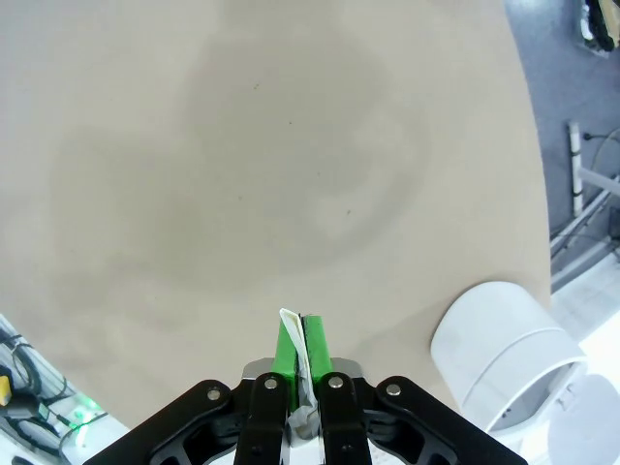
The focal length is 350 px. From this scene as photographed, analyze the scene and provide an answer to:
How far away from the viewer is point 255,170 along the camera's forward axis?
26.3 centimetres

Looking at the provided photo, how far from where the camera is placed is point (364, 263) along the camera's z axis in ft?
1.042

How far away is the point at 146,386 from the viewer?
14.08 inches

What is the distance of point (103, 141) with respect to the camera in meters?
0.231

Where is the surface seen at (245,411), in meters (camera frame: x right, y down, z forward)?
(-0.019, 0.050, 0.095)

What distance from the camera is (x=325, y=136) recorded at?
0.258 m

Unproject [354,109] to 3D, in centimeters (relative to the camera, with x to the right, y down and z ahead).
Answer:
(3.3, -10.0, 25.2)

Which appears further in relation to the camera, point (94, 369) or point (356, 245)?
point (94, 369)

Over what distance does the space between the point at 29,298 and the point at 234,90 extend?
29.8cm

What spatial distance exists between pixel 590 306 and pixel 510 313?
1776 millimetres

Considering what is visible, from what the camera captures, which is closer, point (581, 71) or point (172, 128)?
point (172, 128)

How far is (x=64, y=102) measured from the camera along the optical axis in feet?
0.686

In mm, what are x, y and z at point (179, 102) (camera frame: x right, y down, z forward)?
(-95, -102, 229)

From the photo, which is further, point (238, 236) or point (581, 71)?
point (581, 71)

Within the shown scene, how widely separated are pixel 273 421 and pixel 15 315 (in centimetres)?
38.2

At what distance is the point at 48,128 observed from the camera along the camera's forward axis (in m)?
0.215

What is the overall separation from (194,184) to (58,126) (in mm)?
127

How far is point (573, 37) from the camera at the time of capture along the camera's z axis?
102.4 cm

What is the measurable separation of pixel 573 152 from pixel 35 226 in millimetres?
1817

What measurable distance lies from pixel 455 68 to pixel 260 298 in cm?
26.5

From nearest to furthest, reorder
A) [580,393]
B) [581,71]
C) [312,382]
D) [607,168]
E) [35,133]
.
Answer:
1. [312,382]
2. [35,133]
3. [580,393]
4. [581,71]
5. [607,168]

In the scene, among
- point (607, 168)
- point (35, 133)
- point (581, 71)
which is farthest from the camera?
point (607, 168)

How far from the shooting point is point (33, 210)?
243 mm
